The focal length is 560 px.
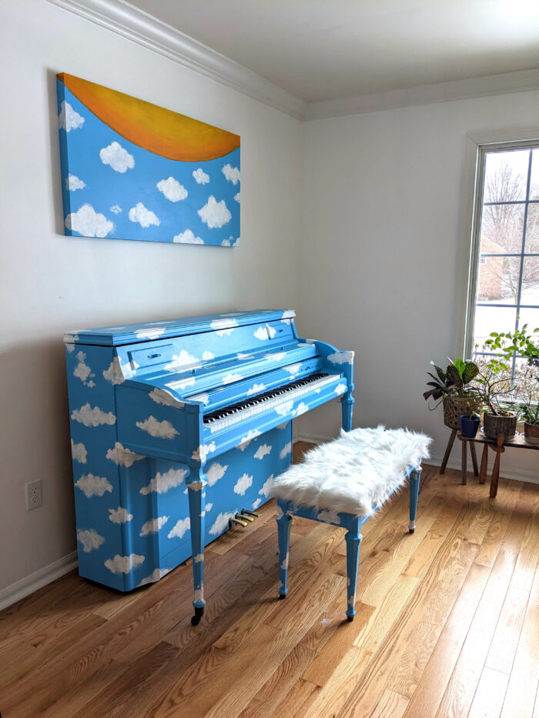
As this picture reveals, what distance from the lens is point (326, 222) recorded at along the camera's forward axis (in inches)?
158

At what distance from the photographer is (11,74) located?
2.06m

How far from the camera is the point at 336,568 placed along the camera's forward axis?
2.49 metres

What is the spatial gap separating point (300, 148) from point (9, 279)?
2.55 metres

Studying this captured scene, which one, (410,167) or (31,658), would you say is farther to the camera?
(410,167)

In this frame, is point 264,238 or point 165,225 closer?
point 165,225

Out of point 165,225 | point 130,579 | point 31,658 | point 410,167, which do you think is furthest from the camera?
point 410,167

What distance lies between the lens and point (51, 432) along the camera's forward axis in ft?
7.70

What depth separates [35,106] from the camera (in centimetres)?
215

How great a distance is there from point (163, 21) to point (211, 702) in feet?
9.03

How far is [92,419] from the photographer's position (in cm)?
221

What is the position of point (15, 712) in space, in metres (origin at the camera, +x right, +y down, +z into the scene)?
(-0.76, 1.06, 1.68)

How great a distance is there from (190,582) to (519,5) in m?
2.83

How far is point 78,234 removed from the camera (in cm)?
231

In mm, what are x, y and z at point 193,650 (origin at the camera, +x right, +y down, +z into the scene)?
(-262, 1009, 1948)

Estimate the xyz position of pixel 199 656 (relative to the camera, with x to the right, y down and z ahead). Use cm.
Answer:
(-24, 101, 192)

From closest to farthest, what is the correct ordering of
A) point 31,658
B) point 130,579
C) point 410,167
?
point 31,658, point 130,579, point 410,167

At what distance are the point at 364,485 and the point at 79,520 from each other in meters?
1.18

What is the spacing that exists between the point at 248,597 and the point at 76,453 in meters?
0.90

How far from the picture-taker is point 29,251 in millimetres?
2184

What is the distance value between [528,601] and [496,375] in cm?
159

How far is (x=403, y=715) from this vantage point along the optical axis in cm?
167
